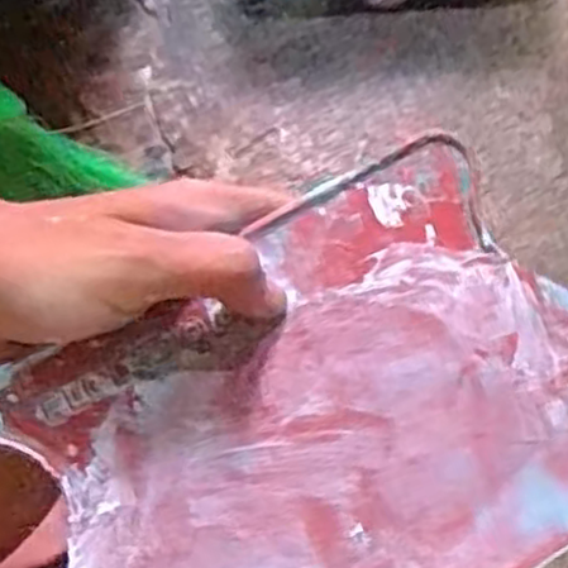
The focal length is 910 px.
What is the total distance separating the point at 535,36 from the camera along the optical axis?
791 millimetres

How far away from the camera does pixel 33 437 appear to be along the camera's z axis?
0.277m

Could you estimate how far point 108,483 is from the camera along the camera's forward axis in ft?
0.901

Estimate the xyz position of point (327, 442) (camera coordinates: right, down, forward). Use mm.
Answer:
(14, 51, 284)

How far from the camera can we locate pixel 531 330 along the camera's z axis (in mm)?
298

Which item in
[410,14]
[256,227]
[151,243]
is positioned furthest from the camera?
[410,14]

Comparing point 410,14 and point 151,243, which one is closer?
point 151,243

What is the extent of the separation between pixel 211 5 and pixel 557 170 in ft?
1.049

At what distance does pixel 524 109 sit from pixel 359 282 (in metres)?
0.520

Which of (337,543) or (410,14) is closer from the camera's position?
(337,543)

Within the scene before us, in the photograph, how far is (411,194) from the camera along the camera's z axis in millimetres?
305

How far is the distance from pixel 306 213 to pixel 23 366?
101 millimetres

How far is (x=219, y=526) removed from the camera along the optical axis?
0.901 feet

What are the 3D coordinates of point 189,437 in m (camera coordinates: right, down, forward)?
(-0.029, 0.048, 0.280)

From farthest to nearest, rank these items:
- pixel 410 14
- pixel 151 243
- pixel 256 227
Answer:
pixel 410 14 > pixel 256 227 > pixel 151 243

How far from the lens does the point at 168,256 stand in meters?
0.263

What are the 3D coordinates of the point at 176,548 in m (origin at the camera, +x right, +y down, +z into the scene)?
(-0.033, 0.081, 0.272)

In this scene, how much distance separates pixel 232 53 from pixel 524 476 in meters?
0.565

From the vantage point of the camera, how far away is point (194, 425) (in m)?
0.281

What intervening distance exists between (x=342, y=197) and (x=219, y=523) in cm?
11.2

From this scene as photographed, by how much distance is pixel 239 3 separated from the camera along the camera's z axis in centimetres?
79.4
